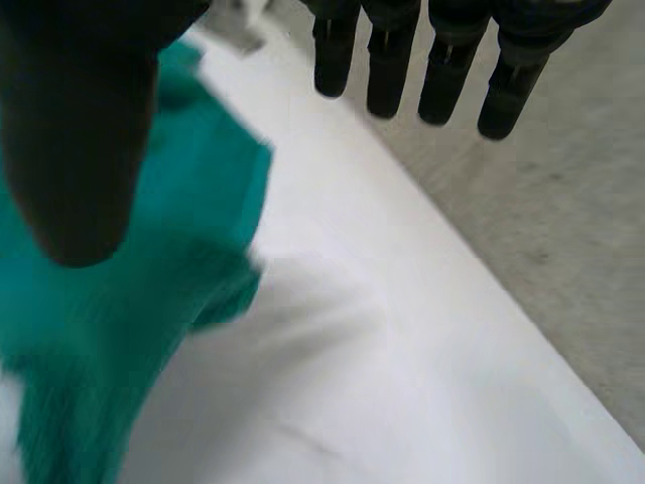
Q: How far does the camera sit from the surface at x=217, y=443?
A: The surface at x=217, y=443 sits about 0.188 meters away.
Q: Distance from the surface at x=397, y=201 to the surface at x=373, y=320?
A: They're about 0.283 meters apart.
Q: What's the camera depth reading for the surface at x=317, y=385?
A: Roughly 0.252 meters.
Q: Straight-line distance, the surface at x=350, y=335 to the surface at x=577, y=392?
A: I'd say 0.417 meters.
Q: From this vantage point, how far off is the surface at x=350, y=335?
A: The depth is 0.305 meters.
